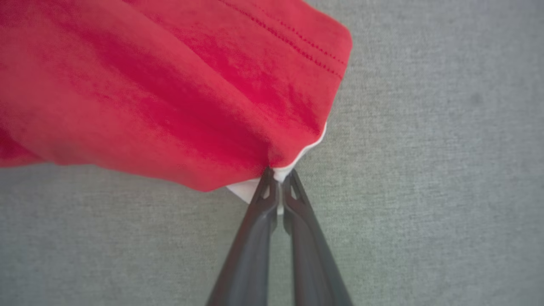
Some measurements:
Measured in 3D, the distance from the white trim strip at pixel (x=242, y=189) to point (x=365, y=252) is 6.8 centimetres.
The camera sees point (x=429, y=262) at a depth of 10.2 centimetres.
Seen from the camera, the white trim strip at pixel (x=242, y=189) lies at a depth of 10.2 centimetres.
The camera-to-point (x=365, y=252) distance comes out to 10.3 centimetres.
